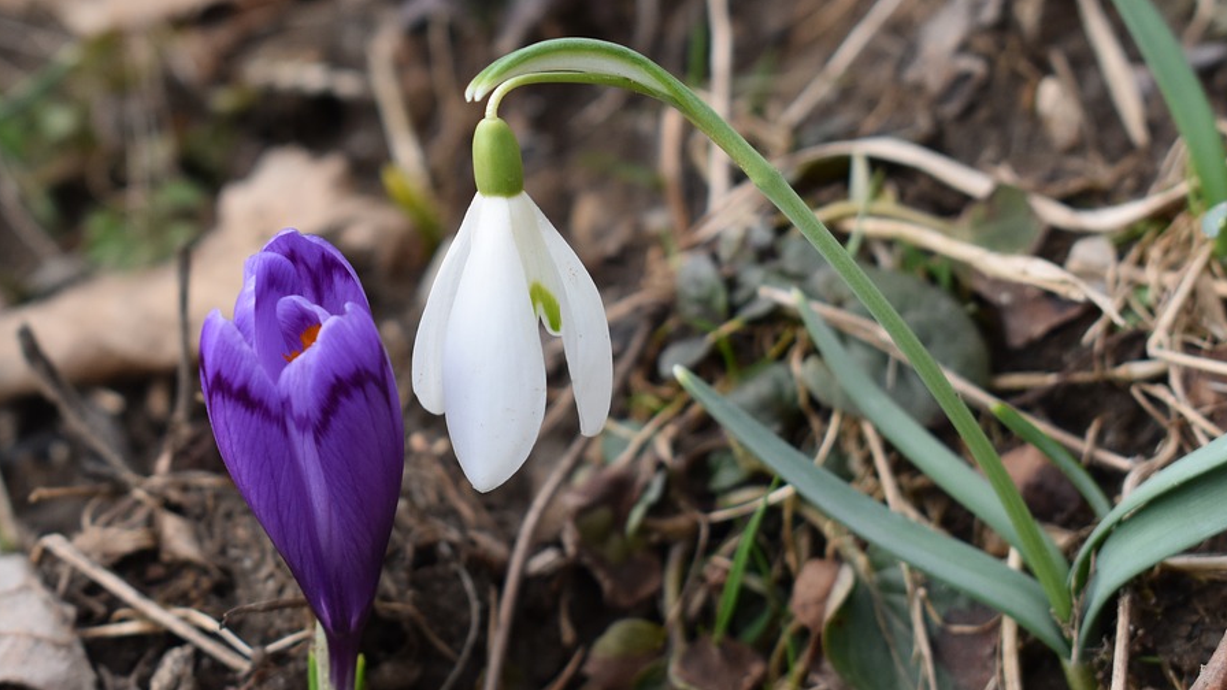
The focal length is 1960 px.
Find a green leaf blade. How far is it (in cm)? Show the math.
Position in the image: (886, 522)
Edges: (677, 374), (1066, 641)
Apparent size = √((1066 - 677)² + (641 - 374)²) = 472 px
Real size ≈ 4.8 cm
Depth = focal length × real size / apparent size = 1960 × 4.8 / 472 = 19.9 cm
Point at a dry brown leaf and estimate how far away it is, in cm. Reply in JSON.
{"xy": [151, 292], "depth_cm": 29.3}
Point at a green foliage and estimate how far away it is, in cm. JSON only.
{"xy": [1171, 85], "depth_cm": 21.8}
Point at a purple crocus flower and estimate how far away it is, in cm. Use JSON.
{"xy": [311, 427], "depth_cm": 18.0}
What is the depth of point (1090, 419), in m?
0.224
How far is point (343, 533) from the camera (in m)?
0.187
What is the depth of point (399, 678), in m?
0.221
